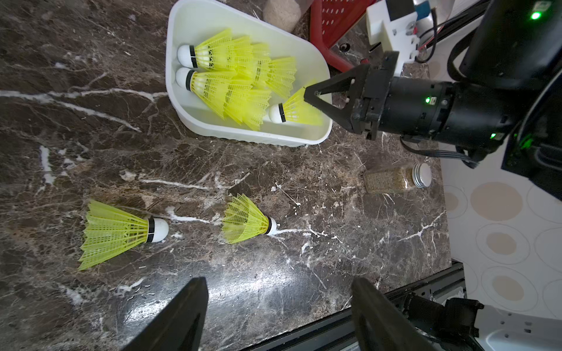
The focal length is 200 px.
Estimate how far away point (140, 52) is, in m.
0.266
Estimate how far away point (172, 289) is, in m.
0.253
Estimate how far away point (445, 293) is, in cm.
56.1
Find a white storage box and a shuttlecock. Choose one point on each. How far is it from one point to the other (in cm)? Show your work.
White storage box: at (200, 18), depth ≈ 26.1 cm
Shuttlecock: at (241, 210), depth ≈ 30.4 cm
Offset in the image plane ≈ 25.0 cm
Depth offset = 30.4 − 26.1 = 4.3 cm
Straight-line distance = √(offset in the image plane² + depth offset²) = √(25.0² + 4.3²) = 25.4 cm
